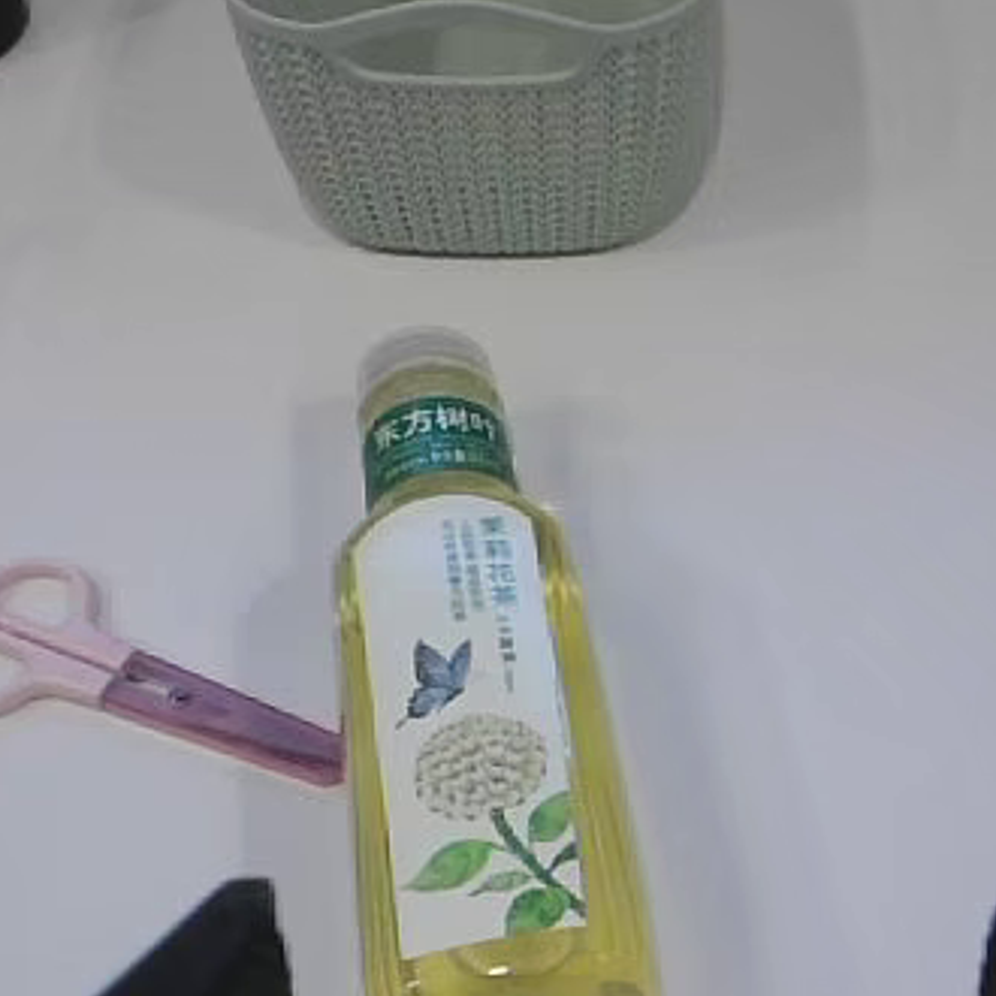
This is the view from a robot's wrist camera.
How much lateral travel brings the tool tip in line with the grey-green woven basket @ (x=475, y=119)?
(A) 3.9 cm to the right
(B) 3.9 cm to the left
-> B
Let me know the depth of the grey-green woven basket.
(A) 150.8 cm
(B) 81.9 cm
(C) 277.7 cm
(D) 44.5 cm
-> D
